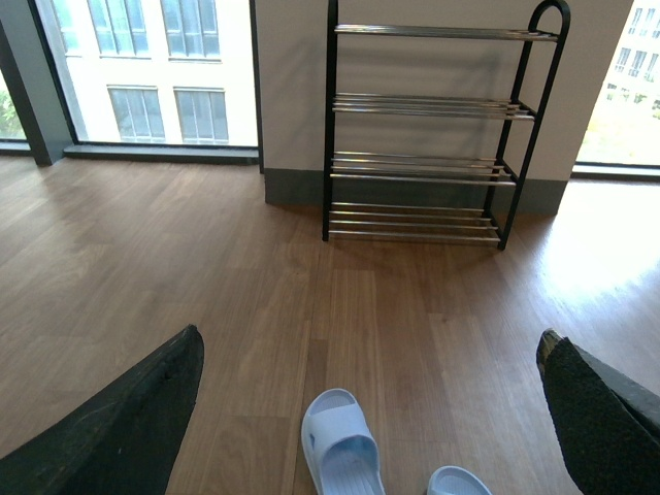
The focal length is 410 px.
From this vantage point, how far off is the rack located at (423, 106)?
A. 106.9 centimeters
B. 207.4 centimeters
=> A
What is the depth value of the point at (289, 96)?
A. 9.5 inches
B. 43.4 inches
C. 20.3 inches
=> B
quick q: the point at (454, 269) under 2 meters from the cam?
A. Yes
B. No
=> A
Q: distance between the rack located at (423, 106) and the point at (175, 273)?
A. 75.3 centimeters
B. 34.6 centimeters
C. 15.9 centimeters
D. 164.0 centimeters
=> A
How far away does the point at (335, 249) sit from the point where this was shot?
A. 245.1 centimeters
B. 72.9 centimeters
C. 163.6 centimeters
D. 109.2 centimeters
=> D
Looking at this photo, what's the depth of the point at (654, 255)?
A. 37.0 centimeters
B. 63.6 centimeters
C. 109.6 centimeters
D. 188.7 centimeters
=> C
